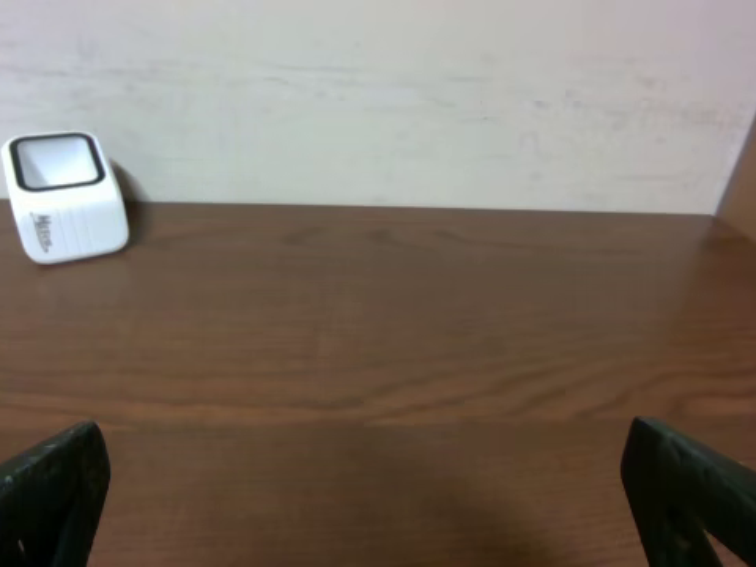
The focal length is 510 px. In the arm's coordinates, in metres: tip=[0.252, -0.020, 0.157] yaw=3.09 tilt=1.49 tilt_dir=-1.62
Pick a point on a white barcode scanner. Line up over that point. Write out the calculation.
White barcode scanner: pixel (68, 207)
Going straight down, the gripper lands: below the picture
Gap right in the picture ≈ -0.251 m
Gap up in the picture ≈ 0.345 m
Picture right, in the arm's axes = (cos(yaw), sin(yaw)) = (cos(3.09), sin(3.09)) = (-0.999, 0.052)
Picture up, in the arm's axes = (-sin(yaw), cos(yaw)) = (-0.052, -0.999)
Move = gap right * picture right + gap up * picture up = -0.251 * (-0.999, 0.052) + 0.345 * (-0.052, -0.999) = (0.233, -0.358) m
Goal = tip + move = (0.252, -0.020) + (0.233, -0.358) = (0.485, -0.378) m
Length of the move = sqrt(0.233^2 + (-0.358)^2) = 0.427 m
Lined up before the move (within 0.02 m)? 0.427 >= 0.02, so no
